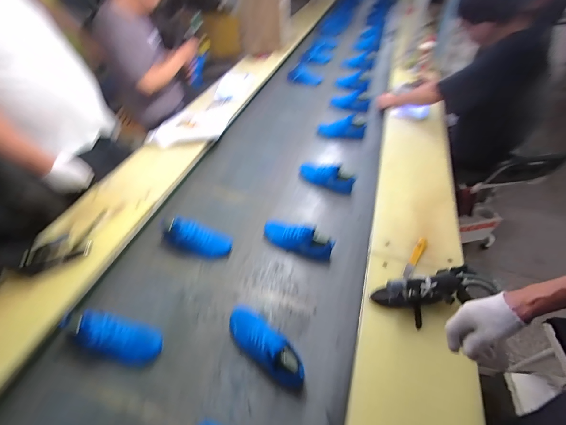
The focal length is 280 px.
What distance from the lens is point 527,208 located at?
1.775 meters

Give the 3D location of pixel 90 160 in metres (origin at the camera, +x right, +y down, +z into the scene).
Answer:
(-0.764, -0.204, 1.102)

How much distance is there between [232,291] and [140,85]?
136.2cm

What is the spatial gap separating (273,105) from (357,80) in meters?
0.621

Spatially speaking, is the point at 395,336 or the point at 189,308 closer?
the point at 395,336

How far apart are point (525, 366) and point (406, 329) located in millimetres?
839

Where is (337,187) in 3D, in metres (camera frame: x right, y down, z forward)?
(0.217, -0.098, 1.114)

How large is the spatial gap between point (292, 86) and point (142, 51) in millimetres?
920

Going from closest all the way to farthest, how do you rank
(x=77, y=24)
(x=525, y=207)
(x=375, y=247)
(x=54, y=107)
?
(x=375, y=247) → (x=54, y=107) → (x=525, y=207) → (x=77, y=24)

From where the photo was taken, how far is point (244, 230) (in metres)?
1.082

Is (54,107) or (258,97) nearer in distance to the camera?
(54,107)

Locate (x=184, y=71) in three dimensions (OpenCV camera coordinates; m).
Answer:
(-0.558, -0.798, 1.569)

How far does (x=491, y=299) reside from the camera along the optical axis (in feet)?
1.539

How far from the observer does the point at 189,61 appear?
1538 millimetres

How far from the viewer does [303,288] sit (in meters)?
0.827

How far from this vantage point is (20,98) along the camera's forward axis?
892 mm

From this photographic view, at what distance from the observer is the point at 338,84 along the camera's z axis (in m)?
1.931

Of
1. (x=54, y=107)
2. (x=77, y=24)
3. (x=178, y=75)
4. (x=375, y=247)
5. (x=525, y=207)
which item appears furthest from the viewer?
(x=77, y=24)

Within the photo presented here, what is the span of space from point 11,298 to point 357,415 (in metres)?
0.978

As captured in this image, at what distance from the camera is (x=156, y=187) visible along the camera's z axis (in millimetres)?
1096

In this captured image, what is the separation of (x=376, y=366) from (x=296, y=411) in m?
0.218

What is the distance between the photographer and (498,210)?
1.751 m

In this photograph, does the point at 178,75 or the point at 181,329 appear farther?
the point at 178,75
